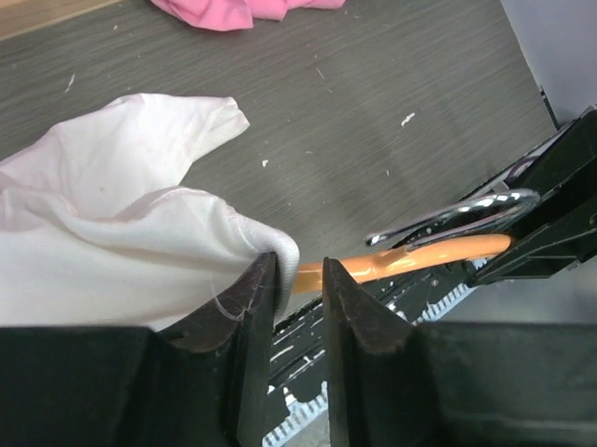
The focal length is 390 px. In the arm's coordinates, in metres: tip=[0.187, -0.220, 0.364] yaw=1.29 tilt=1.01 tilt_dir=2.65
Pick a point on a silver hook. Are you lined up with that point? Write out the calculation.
Silver hook: at (478, 207)
Spot straight below the gripper: (297, 263)
Offset right in the image ≈ 0.151 m
Offset up in the image ≈ 0.037 m
Image right, in the arm's axes = (cos(yaw), sin(yaw)) = (cos(1.29), sin(1.29)) = (0.277, 0.961)
Image up, in the arm's axes = (-sin(yaw), cos(yaw)) = (-0.961, 0.277)
Move = offset right × image right + offset up × image up = 0.151 × (0.277, 0.961) + 0.037 × (-0.961, 0.277) = (0.006, 0.155) m
Goal = tip + move = (0.187, -0.220) + (0.006, 0.155) = (0.193, -0.065) m
Length of the move = √(0.006² + 0.155²) = 0.155 m
Lined up (within 0.02 m)? 0.155 ≥ 0.02, so no
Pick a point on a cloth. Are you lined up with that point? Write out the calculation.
Cloth: at (218, 4)
Spot straight below the gripper: (297, 263)
Offset right in the image ≈ -0.003 m
Offset up in the image ≈ 0.304 m
Image right, in the arm's axes = (cos(yaw), sin(yaw)) = (cos(1.29), sin(1.29)) = (0.277, 0.961)
Image up, in the arm's axes = (-sin(yaw), cos(yaw)) = (-0.961, 0.277)
Move = offset right × image right + offset up × image up = -0.003 × (0.277, 0.961) + 0.304 × (-0.961, 0.277) = (-0.293, 0.081) m
Goal = tip + move = (0.187, -0.220) + (-0.293, 0.081) = (-0.106, -0.139) m
Length of the move = √((-0.293)² + 0.081²) = 0.304 m
Lined up (within 0.02 m)? 0.304 ≥ 0.02, so no
